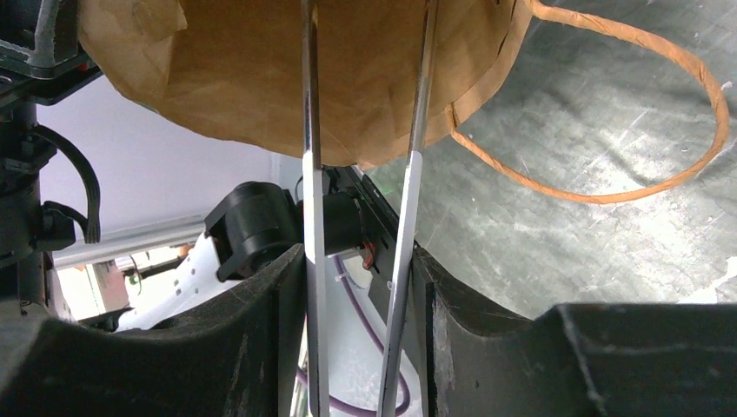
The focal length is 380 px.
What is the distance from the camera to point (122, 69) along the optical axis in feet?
0.547

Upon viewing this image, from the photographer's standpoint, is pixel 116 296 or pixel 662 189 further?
pixel 116 296

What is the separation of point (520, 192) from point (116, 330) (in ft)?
1.419

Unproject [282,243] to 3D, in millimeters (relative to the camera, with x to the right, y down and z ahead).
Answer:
(-80, 32, 323)

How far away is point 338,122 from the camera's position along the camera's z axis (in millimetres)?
228

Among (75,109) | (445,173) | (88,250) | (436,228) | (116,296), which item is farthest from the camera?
(116,296)

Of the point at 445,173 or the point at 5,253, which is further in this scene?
the point at 445,173

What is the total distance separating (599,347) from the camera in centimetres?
3.2

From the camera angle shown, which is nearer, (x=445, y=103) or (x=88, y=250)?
(x=445, y=103)

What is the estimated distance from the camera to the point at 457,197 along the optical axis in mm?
283

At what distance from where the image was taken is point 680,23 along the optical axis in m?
0.149

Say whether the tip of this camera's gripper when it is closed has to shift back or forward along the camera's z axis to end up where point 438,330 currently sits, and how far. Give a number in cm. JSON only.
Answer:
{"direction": "back", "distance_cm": 6.9}

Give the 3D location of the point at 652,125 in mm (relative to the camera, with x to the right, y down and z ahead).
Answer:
(122, -36, 165)

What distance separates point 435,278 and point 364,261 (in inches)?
12.41

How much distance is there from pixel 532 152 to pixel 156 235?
0.622 metres

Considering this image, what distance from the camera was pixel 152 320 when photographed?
0.382 meters

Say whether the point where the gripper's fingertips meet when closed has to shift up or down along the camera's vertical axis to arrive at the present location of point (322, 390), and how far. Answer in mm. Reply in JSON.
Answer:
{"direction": "down", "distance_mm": 40}

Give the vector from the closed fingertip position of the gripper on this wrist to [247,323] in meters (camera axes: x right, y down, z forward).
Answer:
(-0.020, 0.005, -0.073)

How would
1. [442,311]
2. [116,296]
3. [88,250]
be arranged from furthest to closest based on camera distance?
[116,296] → [88,250] → [442,311]

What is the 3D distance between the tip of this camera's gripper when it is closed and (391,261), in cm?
22.4

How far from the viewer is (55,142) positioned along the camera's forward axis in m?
0.183

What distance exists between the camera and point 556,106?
0.201 meters

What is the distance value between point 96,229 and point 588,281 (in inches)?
11.12

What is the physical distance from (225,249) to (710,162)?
1.109 ft

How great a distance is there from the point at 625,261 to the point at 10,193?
0.304m

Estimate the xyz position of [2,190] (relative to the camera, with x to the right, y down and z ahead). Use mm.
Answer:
(-177, -8, 178)

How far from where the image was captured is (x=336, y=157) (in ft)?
0.732
